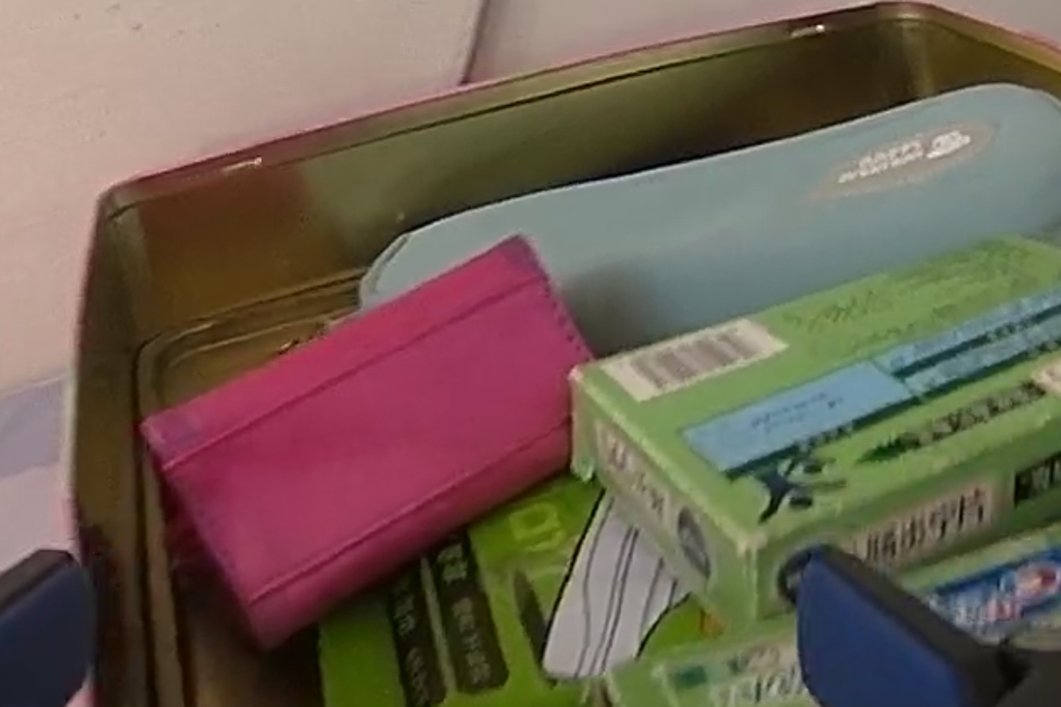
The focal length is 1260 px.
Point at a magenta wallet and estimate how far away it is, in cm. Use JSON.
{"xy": [370, 439], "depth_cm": 24.9}
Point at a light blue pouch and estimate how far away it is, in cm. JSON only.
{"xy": [739, 220], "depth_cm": 31.4}
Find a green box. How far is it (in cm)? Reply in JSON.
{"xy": [894, 439], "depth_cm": 21.2}
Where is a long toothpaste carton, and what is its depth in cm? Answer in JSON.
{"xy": [1028, 591], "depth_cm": 18.6}
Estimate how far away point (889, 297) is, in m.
0.258
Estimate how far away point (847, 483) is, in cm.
20.2
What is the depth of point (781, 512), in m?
0.199
